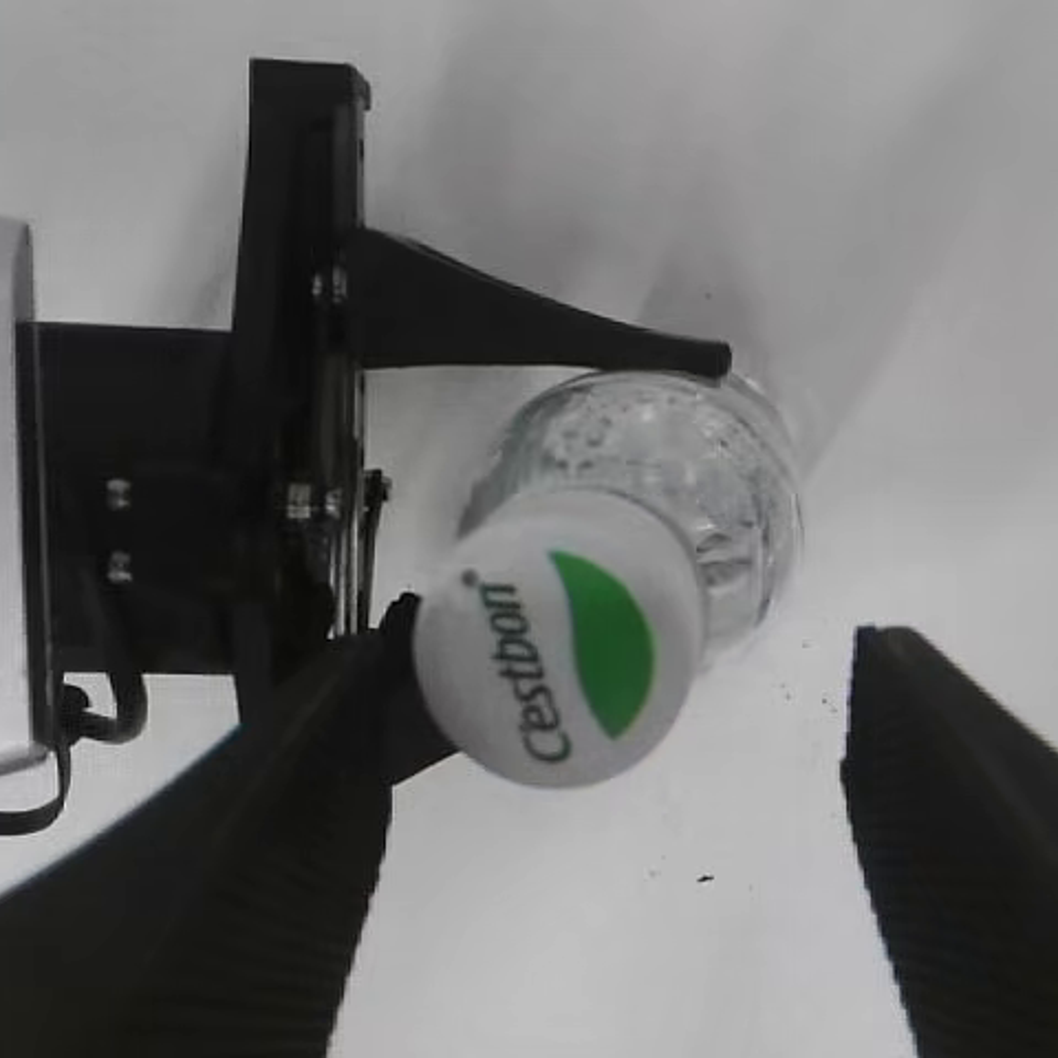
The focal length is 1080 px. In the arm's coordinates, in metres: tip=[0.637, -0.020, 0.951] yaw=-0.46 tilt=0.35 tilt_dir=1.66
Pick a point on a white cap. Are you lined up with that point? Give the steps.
White cap: at (560, 627)
Going straight down, the gripper lands at: (620, 716)
Error right in the picture ≈ -0.005 m
Error up in the picture ≈ 0.012 m
Picture right, in the arm's axes = (cos(yaw), sin(yaw)) = (cos(-0.46), sin(-0.46)) = (0.896, -0.444)
Picture up, in the arm's axes = (-sin(yaw), cos(yaw)) = (0.444, 0.896)
Move = error right × picture right + error up × picture up = -0.005 × (0.896, -0.444) + 0.012 × (0.444, 0.896) = (0.001, 0.013) m
Target = tip + move = (0.637, -0.020) + (0.001, 0.013) = (0.638, -0.007) m
Length of the move = √(0.001² + 0.013²) = 0.013 m
Lined up (within 0.02 m)? 0.013 < 0.02, so yes
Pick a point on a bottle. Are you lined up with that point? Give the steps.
Bottle: at (629, 545)
Going straight down, the gripper lands at: (620, 716)
Error right in the picture ≈ 0.001 m
Error up in the picture ≈ 0.020 m
Picture right, in the arm's axes = (cos(yaw), sin(yaw)) = (cos(-0.46), sin(-0.46)) = (0.896, -0.444)
Picture up, in the arm's axes = (-sin(yaw), cos(yaw)) = (0.444, 0.896)
Move = error right × picture right + error up × picture up = 0.001 × (0.896, -0.444) + 0.020 × (0.444, 0.896) = (0.010, 0.017) m
Target = tip + move = (0.637, -0.020) + (0.010, 0.017) = (0.647, -0.003) m
Length of the move = √(0.010² + 0.017²) = 0.01972 m
Lined up (within 0.02 m)? 0.01972 < 0.02, so yes
